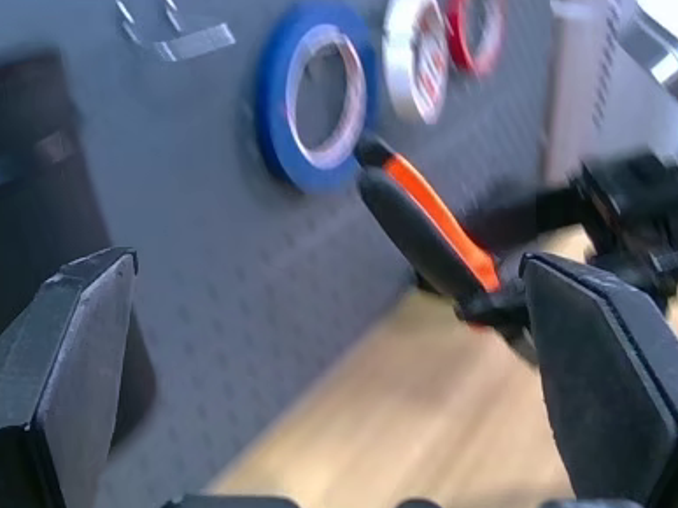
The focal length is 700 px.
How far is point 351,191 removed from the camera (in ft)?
1.631

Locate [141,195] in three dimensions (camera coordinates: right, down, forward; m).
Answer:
(-0.098, -0.029, 0.337)

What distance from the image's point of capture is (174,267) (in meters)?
0.367

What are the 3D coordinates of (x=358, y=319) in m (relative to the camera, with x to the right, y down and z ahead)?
(0.014, 0.051, 0.550)

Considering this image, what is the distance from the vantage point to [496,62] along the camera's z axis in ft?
2.162

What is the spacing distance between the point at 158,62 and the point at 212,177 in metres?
0.073

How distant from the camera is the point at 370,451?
47.2 centimetres

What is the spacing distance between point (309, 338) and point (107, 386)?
0.391 meters

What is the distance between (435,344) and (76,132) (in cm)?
41.8

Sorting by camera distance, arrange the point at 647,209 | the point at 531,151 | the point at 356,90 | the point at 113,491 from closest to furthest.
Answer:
1. the point at 647,209
2. the point at 113,491
3. the point at 356,90
4. the point at 531,151

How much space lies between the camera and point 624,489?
9.1 centimetres

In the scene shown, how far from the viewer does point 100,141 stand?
1.013 ft

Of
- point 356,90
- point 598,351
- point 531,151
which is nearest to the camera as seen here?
point 598,351

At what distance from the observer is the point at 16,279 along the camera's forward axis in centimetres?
17.6

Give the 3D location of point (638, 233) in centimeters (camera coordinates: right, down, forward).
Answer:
(12.3, -0.9, 29.6)

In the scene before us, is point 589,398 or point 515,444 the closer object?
point 589,398

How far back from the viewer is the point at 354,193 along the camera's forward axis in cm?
50.0

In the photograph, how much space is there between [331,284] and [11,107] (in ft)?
1.160

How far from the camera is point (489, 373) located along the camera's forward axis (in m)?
0.534

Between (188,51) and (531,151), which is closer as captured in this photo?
(188,51)

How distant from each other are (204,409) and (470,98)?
372 millimetres

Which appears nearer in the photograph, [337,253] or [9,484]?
[9,484]

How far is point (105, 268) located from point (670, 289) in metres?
0.245
